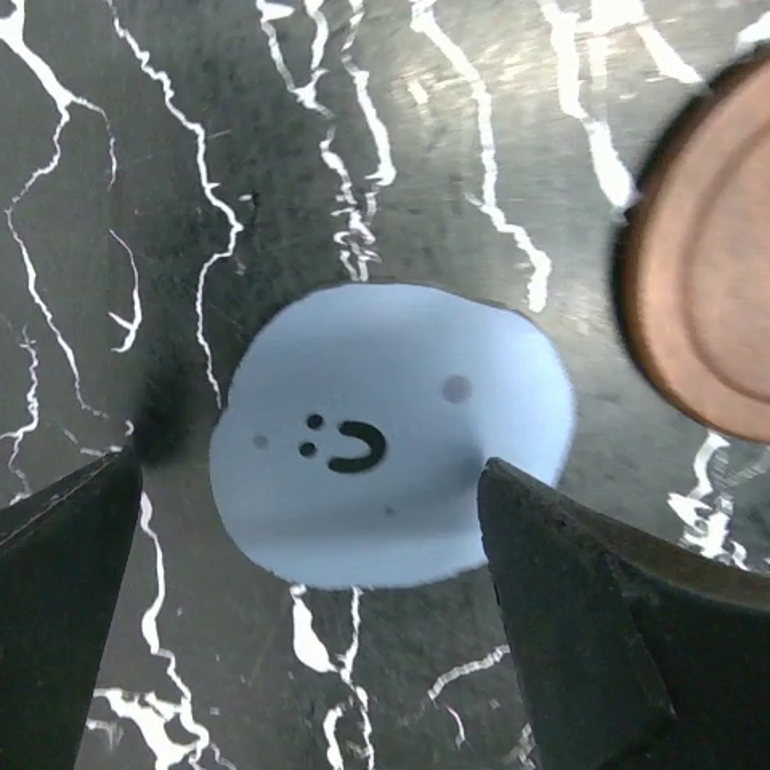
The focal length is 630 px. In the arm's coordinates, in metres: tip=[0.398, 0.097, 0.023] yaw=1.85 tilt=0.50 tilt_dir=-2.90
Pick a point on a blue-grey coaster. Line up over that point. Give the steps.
Blue-grey coaster: at (376, 397)
Where the gripper would land: (304, 458)
Error right in the image: about 0.016 m
Error up in the image: about 0.016 m
Image right, in the arm's axes = (cos(yaw), sin(yaw)) = (cos(1.85), sin(1.85)) = (-0.276, 0.961)
Image up, in the arm's axes = (-sin(yaw), cos(yaw)) = (-0.961, -0.276)
Move = error right * image right + error up * image up = 0.016 * (-0.276, 0.961) + 0.016 * (-0.961, -0.276) = (-0.020, 0.011) m
Target = tip + move = (0.398, 0.097) + (-0.020, 0.011) = (0.378, 0.108) m
Length of the move = sqrt((-0.020)^2 + 0.011^2) = 0.023 m
Lined up before moving (within 0.02 m)? 0.023 >= 0.02, so no
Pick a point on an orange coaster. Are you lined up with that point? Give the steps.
Orange coaster: at (732, 241)
Where the gripper would land: (304, 458)
Error right in the image: about 0.087 m
Error up in the image: about 0.054 m
Image right, in the arm's axes = (cos(yaw), sin(yaw)) = (cos(1.85), sin(1.85)) = (-0.276, 0.961)
Image up, in the arm's axes = (-sin(yaw), cos(yaw)) = (-0.961, -0.276)
Move = error right * image right + error up * image up = 0.087 * (-0.276, 0.961) + 0.054 * (-0.961, -0.276) = (-0.076, 0.069) m
Target = tip + move = (0.398, 0.097) + (-0.076, 0.069) = (0.322, 0.166) m
Length of the move = sqrt((-0.076)^2 + 0.069^2) = 0.103 m
Lined up (within 0.02 m)? 0.103 >= 0.02, so no
